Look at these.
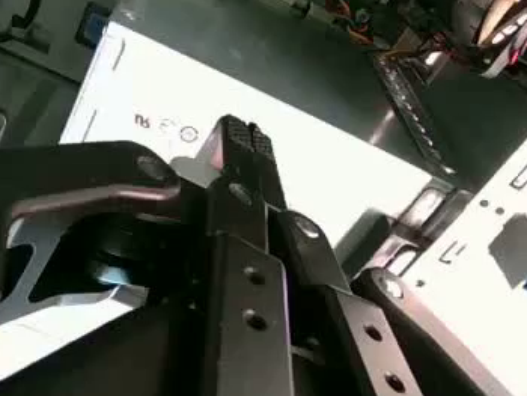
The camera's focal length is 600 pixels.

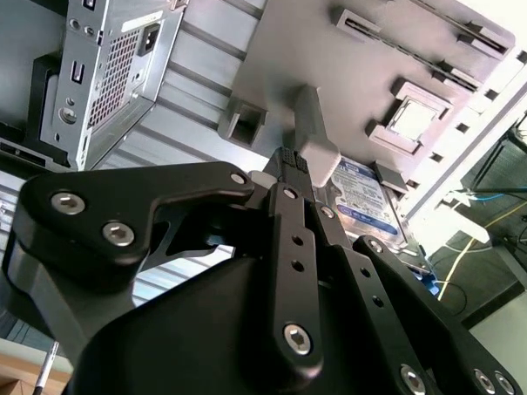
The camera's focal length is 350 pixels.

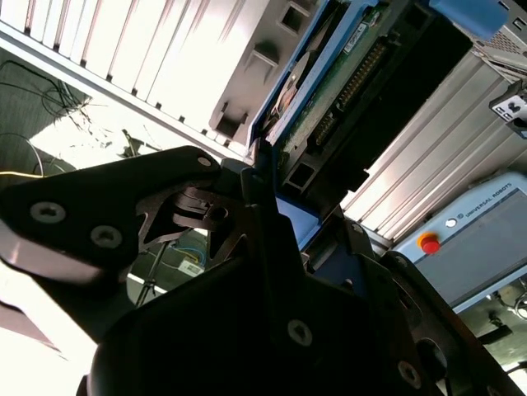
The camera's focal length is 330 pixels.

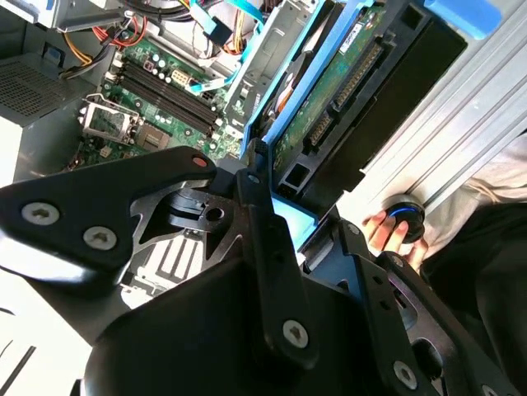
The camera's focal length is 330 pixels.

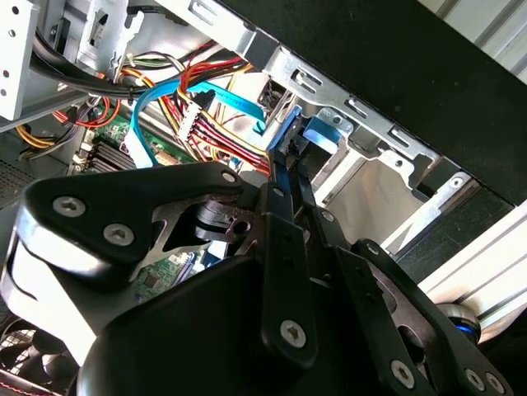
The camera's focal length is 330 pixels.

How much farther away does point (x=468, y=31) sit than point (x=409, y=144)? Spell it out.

Twelve centimetres.

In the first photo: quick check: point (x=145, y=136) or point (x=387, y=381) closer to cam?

Point (x=387, y=381).

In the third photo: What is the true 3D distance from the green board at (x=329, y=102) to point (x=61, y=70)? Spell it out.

Fifty-one centimetres.

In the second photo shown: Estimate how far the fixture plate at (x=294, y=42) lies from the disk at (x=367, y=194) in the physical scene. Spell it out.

Sixteen centimetres.

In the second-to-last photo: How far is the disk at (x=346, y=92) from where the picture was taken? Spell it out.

Eleven centimetres.

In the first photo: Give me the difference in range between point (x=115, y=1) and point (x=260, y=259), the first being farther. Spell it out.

Twenty-three centimetres.

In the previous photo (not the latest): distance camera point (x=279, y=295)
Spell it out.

Seven centimetres.

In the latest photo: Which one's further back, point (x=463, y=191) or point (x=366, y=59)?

Point (x=463, y=191).

